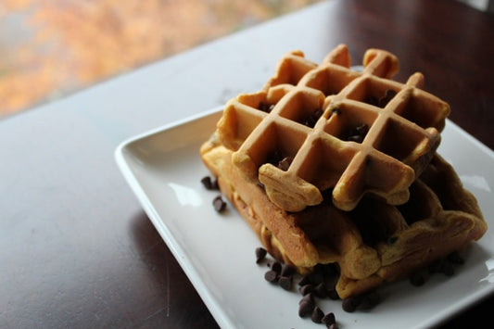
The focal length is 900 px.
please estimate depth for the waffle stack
395 mm
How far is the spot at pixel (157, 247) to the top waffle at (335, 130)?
108 mm
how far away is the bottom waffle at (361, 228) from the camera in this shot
407 mm
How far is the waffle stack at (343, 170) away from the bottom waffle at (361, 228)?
30 mm
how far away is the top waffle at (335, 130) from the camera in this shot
413 mm
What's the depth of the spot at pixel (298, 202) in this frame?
383 mm
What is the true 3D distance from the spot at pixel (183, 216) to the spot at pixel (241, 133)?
53 mm
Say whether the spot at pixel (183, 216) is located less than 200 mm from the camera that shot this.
Nope
